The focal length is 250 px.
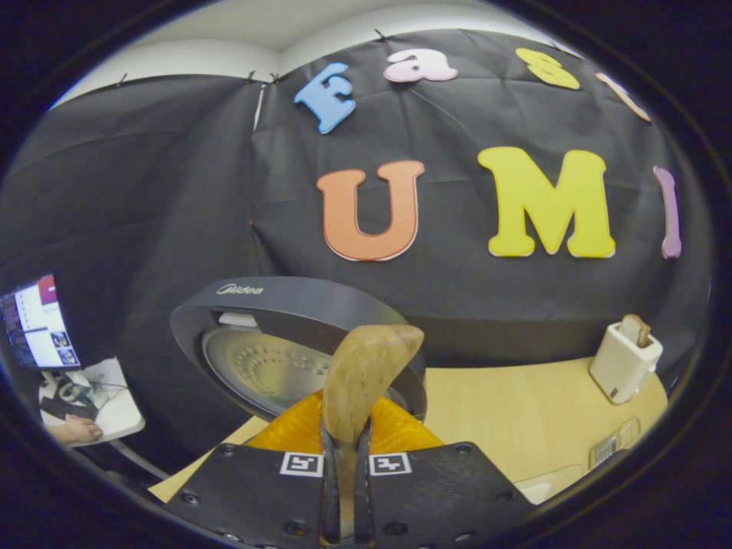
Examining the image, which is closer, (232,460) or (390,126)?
(232,460)

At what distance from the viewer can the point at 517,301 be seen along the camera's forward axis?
0.56 meters

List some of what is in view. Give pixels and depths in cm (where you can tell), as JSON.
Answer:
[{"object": "spoon", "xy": [363, 382], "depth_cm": 8.7}, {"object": "small white toaster", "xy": [624, 357]}]

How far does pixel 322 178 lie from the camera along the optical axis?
2.379 ft

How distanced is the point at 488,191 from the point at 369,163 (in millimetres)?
340

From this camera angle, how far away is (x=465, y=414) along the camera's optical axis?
44.2 centimetres

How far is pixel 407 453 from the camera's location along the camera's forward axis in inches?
2.51

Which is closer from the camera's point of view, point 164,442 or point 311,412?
point 311,412

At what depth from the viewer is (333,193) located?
0.72m

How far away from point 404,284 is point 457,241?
0.643 feet

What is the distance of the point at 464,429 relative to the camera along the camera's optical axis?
392 millimetres

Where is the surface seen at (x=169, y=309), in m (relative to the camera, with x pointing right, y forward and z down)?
(-0.629, 0.621, 0.110)

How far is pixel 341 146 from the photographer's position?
0.69 meters

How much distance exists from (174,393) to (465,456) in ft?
3.38

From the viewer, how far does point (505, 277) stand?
0.57m

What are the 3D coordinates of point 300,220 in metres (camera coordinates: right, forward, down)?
(-0.202, 0.766, -0.199)

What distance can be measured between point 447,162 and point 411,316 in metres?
0.49

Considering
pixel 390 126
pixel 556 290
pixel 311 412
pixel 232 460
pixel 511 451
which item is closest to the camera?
pixel 232 460
